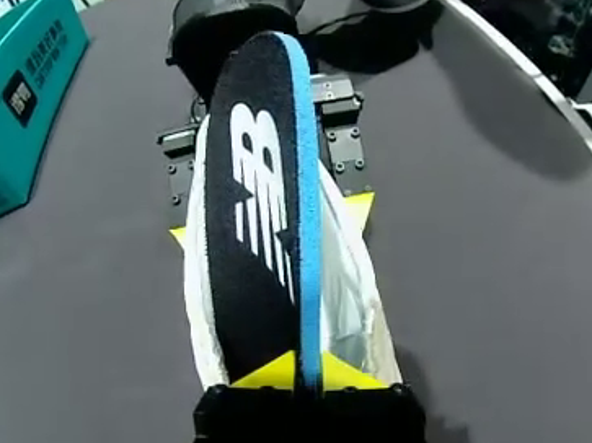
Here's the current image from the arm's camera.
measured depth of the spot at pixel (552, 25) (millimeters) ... 1494
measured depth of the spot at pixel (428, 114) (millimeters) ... 301
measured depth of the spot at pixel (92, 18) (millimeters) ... 553
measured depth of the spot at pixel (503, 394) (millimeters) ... 173
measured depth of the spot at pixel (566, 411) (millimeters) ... 156
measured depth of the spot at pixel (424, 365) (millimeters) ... 192
